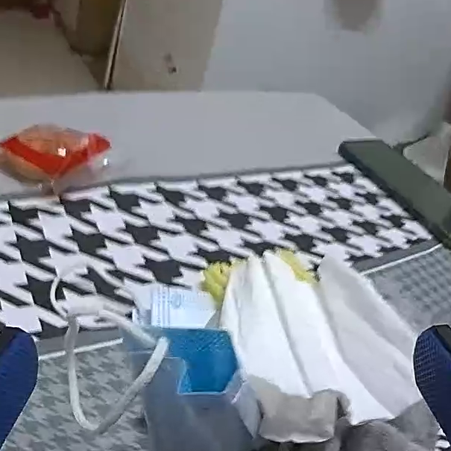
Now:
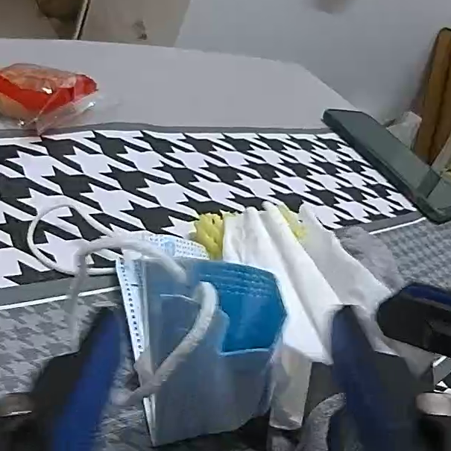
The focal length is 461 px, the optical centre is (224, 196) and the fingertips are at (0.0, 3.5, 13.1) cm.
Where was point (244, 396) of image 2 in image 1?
[223, 433]
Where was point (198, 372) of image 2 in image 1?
[173, 411]
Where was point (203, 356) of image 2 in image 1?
[169, 398]
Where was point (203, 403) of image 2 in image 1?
[192, 439]
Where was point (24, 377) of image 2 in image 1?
[44, 422]
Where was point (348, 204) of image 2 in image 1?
[360, 239]
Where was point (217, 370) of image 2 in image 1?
[188, 410]
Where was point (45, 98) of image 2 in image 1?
[60, 161]
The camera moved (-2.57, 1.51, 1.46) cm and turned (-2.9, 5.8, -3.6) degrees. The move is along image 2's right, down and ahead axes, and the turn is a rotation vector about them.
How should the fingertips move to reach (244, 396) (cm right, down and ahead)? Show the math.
Same point in image 1: (223, 433)
Lens distortion: significant, but it mostly cancels in the depth
Corrected for the turn = (223, 433) rotated by (2.9, -5.8, 3.6) degrees = (163, 404)
Disparity in x = 163 − 244 = -81 px
Pixels from centre = 163 − 224 = -61 px
Depth = (focal length × move right − pixels from centre × move ahead) ÷ disparity = (461 × (-2.57) − (-61) × 1.46) ÷ (-81) = (-1184.77 − (-89.06)) ÷ (-81) = -1095.71 ÷ (-81) = 13.5 cm
Right of the camera ≈ 0.6 cm
Down from the camera ≈ 6.3 cm
Offset = (right, down, depth) − fingertips = (0.6, 6.3, 13.5) − (0.0, 3.5, 13.1) = (0.6, 2.8, 0.4) cm
Is that point where the fingertips would close? no
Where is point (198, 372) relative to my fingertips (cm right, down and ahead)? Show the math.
Same point in image 1: (173, 411)
Lens distortion: significant, but it mostly cancels in the depth
Corrected for the turn = (173, 411) rotated by (2.9, -5.8, 3.6) degrees = (114, 382)
Disparity in x = 114 − 198 = -84 px
Pixels from centre = 114 − 224 = -110 px
Depth = (focal length × move right − pixels from centre × move ahead) ÷ disparity = (461 × (-2.57) − (-110) × 1.46) ÷ (-84) = (-1184.77 − (-160.6)) ÷ (-84) = -1024.17 ÷ (-84) = 12.2 cm
Right of the camera ≈ -0.7 cm
Down from the camera ≈ 4.9 cm
Offset = (right, down, depth) − fingertips = (-0.7, 4.9, 12.2) − (0.0, 3.5, 13.1) = (-0.7, 1.4, -0.9) cm
Is that point where the fingertips would close? maybe
